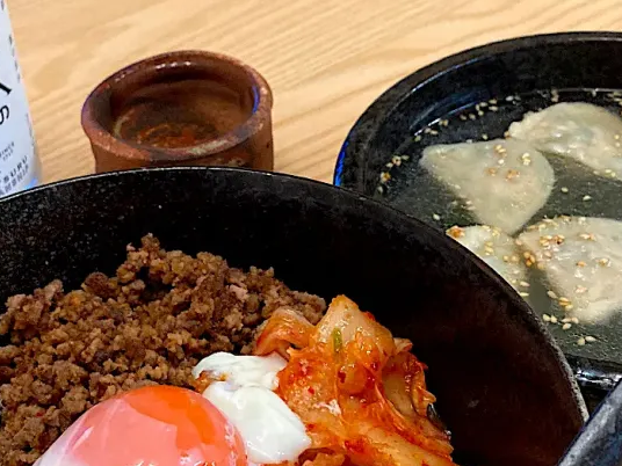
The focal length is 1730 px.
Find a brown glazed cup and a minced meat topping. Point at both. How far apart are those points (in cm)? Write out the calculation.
Brown glazed cup: pixel (181, 113), depth ≈ 50.6 cm
Minced meat topping: pixel (111, 343), depth ≈ 43.8 cm
Offset in the image plane ≈ 6.2 cm
Depth offset = 50.6 − 43.8 = 6.8 cm
Straight-line distance = √(offset in the image plane² + depth offset²) = √(6.2² + 6.8²) = 9.2 cm
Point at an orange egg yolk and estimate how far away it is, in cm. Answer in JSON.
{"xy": [161, 465], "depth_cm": 39.3}
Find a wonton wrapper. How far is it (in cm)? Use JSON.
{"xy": [593, 263], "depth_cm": 47.3}
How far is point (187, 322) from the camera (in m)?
0.441
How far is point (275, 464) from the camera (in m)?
0.408
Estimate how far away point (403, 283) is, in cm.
42.9
